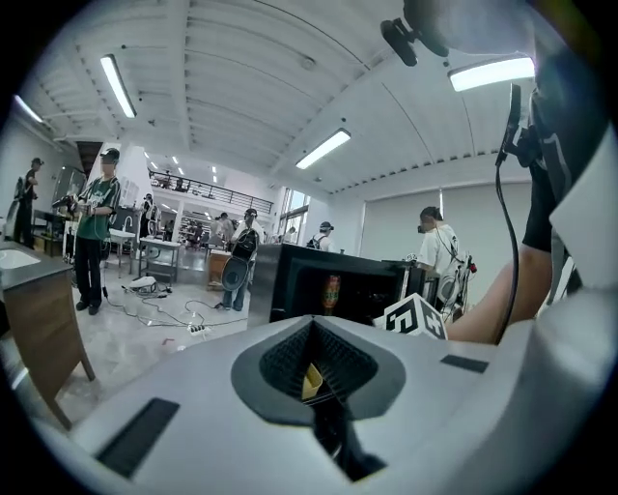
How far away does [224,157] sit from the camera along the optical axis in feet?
8.349

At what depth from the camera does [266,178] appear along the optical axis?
310.4cm

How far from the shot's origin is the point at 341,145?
6.821 ft

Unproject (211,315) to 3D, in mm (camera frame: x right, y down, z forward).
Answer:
(-1296, 908, 1608)

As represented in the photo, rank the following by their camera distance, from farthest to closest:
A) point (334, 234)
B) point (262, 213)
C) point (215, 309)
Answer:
point (262, 213) > point (334, 234) > point (215, 309)

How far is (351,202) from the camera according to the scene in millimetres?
3466

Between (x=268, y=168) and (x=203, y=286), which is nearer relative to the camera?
(x=203, y=286)

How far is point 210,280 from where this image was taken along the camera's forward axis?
95.83 inches

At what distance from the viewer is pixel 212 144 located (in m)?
2.226

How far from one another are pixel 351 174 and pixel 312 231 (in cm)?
193.1

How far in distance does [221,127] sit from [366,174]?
112.30 inches

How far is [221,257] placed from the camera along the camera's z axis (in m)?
2.507

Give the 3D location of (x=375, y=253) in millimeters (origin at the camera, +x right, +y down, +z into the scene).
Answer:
(1411, 152, 3030)

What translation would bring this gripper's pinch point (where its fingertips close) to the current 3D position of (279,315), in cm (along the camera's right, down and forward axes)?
(-5.8, 5.8, 11.2)

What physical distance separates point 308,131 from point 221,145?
181.2 centimetres

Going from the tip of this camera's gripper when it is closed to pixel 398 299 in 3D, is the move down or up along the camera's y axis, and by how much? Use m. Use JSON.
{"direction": "down", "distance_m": 0.098}

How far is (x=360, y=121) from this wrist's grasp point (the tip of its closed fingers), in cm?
230.2

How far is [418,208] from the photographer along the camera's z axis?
7.673 feet

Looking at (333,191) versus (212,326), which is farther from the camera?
(333,191)

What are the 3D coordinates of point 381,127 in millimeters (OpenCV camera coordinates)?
(960, -1610, 1521)

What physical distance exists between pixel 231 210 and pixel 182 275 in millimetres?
2633

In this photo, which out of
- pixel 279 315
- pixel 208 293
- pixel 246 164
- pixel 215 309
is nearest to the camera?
pixel 279 315

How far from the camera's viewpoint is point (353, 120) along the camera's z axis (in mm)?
1525

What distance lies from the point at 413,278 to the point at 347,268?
0.738 feet

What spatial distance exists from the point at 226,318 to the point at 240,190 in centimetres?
396.2

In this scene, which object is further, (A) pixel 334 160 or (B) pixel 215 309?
(A) pixel 334 160

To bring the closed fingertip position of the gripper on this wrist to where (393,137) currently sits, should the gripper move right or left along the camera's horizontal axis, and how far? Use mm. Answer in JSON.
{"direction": "right", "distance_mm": 1184}
